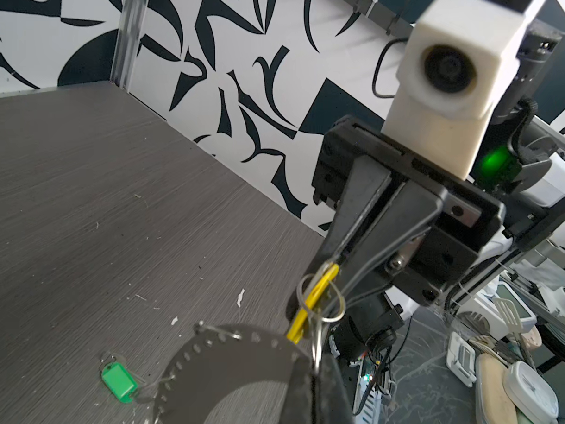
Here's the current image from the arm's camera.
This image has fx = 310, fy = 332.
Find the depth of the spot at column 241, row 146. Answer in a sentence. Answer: Measured from the camera, the spot at column 241, row 146 is 82.7 cm away.
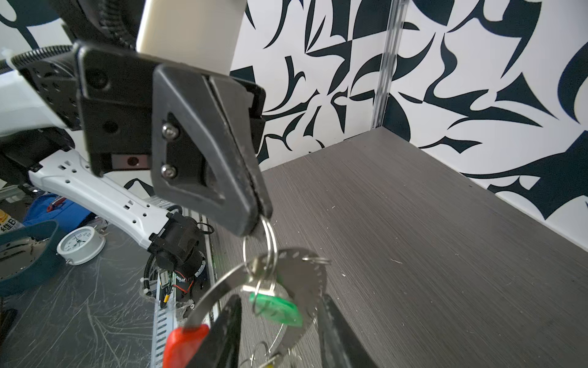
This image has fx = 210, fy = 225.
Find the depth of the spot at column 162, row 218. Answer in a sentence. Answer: Measured from the camera, the spot at column 162, row 218 is 38.7 cm away.
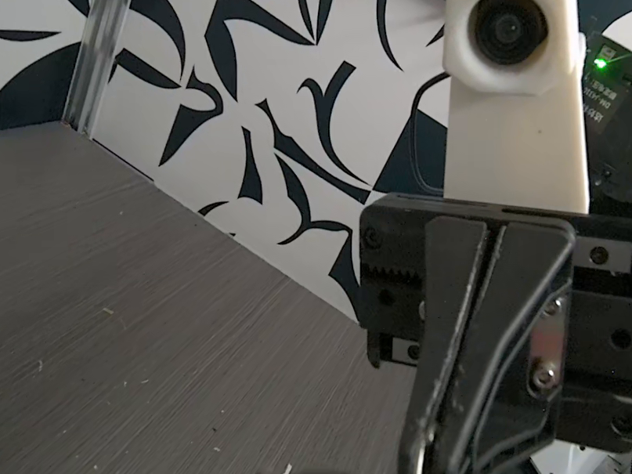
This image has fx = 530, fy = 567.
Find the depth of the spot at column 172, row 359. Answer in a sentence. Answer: Measured from the camera, the spot at column 172, row 359 is 60.6 cm away.
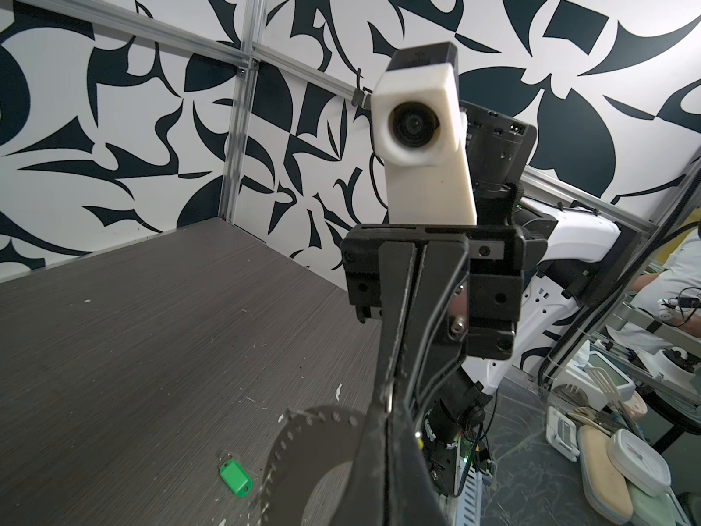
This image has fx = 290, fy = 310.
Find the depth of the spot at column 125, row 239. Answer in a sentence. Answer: Measured from the camera, the spot at column 125, row 239 is 74.2 cm away.
